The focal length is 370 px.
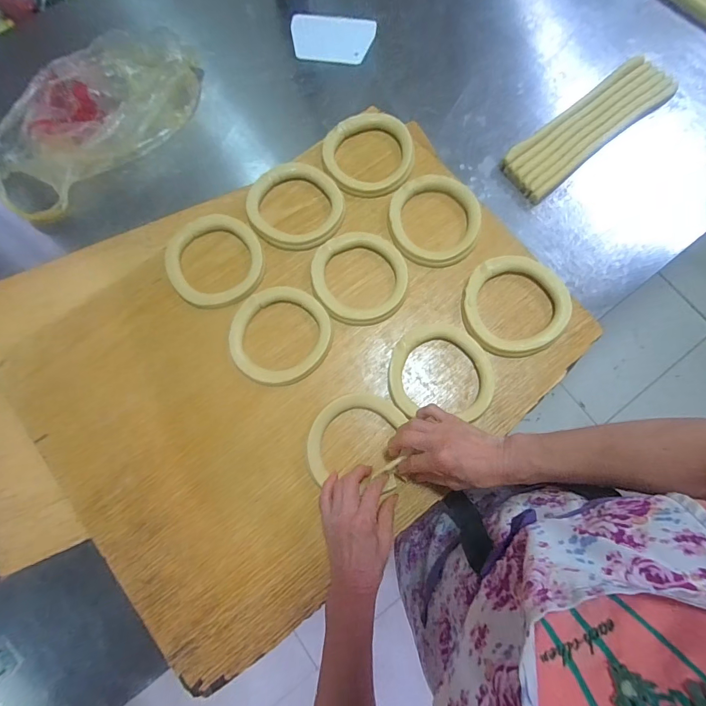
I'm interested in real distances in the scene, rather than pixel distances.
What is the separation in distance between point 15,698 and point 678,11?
152.5 cm

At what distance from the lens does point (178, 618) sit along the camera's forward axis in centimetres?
45.8

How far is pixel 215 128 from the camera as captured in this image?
0.672 m

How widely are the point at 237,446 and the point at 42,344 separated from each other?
1.072ft

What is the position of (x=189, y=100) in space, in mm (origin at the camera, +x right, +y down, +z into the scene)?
(-279, -434, 681)

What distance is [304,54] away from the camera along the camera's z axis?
2.322ft

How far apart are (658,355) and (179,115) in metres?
1.630

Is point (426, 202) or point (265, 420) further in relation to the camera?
point (426, 202)

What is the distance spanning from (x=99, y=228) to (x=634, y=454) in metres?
0.776

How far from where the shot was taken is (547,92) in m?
0.661

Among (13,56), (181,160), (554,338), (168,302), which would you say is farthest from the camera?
(13,56)

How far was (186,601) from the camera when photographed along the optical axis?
463mm

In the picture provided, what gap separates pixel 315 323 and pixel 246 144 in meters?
0.363

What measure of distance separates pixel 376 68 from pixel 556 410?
1.187 m

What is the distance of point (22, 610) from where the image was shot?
49.2 centimetres

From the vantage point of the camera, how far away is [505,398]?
50.6 centimetres

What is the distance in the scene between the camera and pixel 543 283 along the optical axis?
528 mm

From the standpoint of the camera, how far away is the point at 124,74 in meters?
0.647

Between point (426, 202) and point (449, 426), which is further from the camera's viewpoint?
point (426, 202)

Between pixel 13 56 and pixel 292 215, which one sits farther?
pixel 13 56

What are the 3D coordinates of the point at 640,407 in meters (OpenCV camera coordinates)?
(1.059, 0.205, 1.304)

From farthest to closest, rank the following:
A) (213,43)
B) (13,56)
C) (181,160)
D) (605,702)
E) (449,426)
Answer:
(13,56), (213,43), (181,160), (449,426), (605,702)

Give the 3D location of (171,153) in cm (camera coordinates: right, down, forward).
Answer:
(-30.3, -33.3, 66.1)
